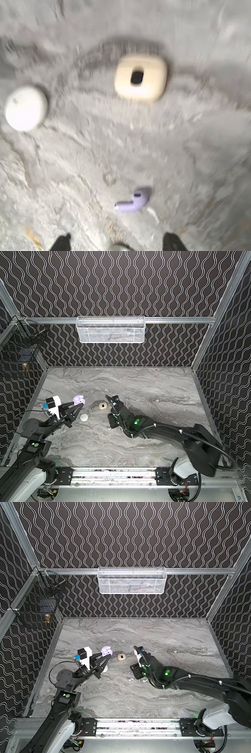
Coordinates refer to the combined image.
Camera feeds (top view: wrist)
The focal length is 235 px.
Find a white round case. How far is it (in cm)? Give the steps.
Position in the image: (26, 108)
Edge pixels: (9, 123), (43, 92)
Apparent span = sqrt((43 - 9)**2 + (123 - 92)**2) = 46 px
Real span ~ 5.0 cm
Depth = focal length * real span / apparent span = 235 * 5.0 / 46 = 25.5 cm
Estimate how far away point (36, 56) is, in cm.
31.2
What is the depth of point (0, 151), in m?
0.273
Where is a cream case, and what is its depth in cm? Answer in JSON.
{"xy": [140, 77], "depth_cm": 23.5}
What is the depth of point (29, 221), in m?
0.235
